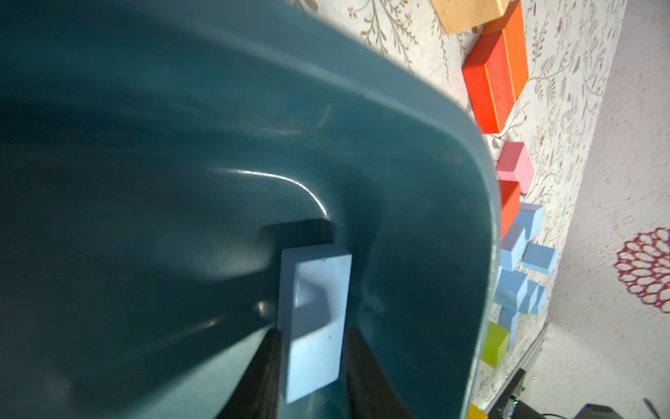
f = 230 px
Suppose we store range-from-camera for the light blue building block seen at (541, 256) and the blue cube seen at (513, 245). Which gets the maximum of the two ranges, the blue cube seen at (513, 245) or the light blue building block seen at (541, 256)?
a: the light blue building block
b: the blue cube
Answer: a
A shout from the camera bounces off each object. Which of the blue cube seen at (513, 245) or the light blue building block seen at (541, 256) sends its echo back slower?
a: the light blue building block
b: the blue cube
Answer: a
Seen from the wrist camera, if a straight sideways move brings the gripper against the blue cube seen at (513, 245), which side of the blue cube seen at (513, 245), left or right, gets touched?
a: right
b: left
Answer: b
